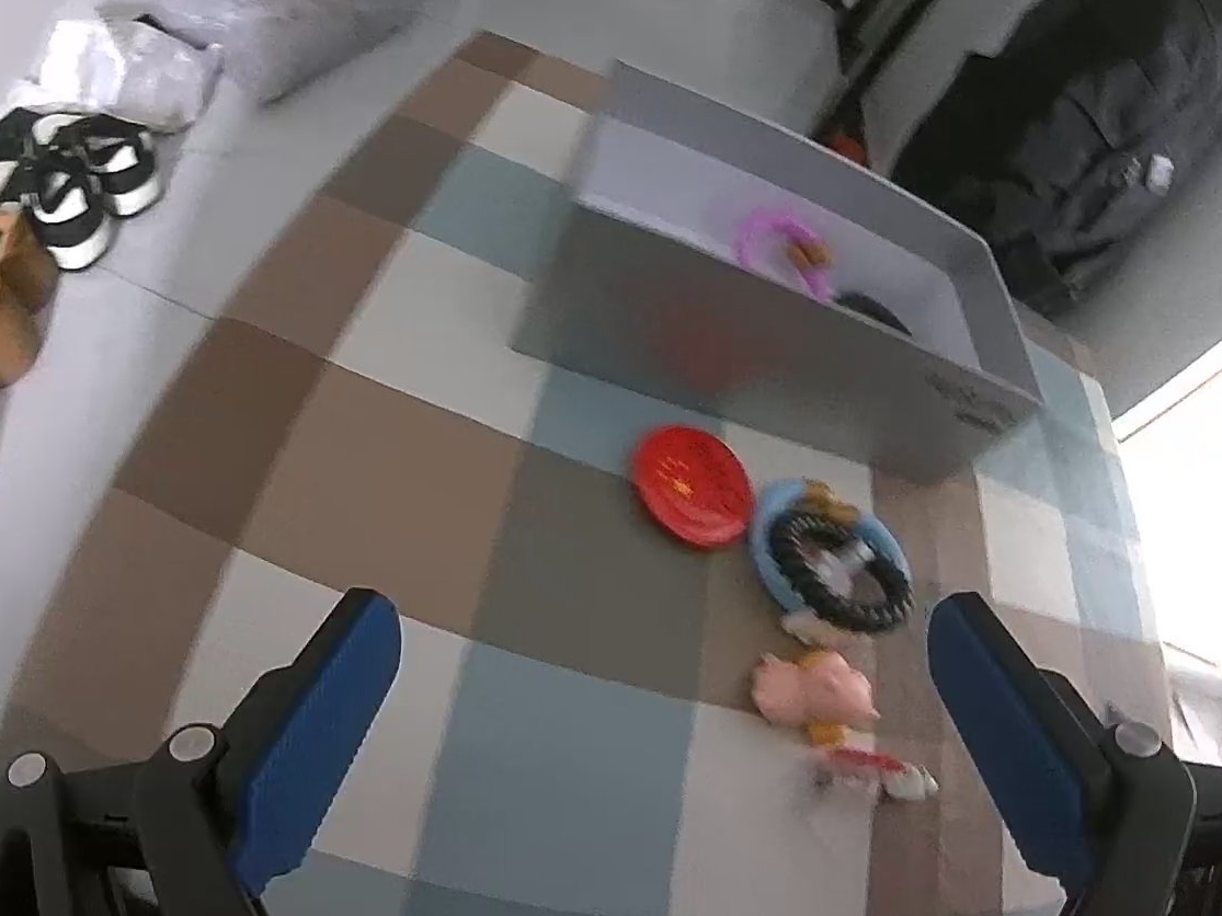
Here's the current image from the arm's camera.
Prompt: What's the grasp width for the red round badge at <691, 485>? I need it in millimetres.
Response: About 43 millimetres.

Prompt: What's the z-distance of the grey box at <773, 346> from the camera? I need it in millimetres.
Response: Around 200 millimetres.

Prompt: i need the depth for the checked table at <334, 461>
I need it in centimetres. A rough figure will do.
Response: The checked table at <334, 461> sits about 16 centimetres away.

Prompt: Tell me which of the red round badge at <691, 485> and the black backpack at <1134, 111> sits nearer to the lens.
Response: The red round badge is nearer the lens.

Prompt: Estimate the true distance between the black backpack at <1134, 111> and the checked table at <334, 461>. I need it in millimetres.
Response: It's about 561 millimetres.

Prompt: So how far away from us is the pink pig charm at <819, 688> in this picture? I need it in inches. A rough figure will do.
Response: 7 inches or so.

